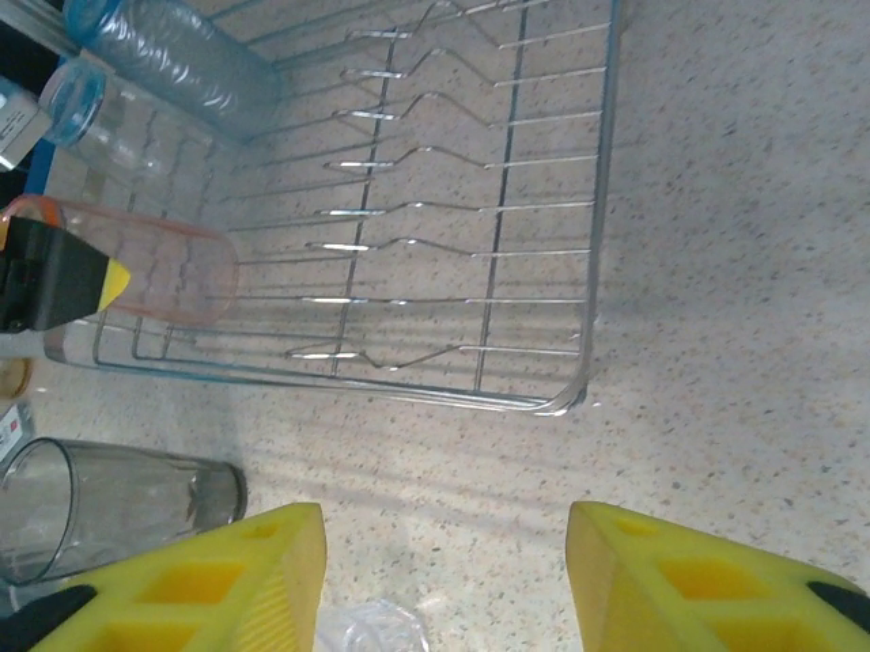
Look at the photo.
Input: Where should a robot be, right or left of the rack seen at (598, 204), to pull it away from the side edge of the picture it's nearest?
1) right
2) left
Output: 2
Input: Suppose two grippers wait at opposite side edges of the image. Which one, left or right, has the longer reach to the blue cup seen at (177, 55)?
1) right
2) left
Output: 1
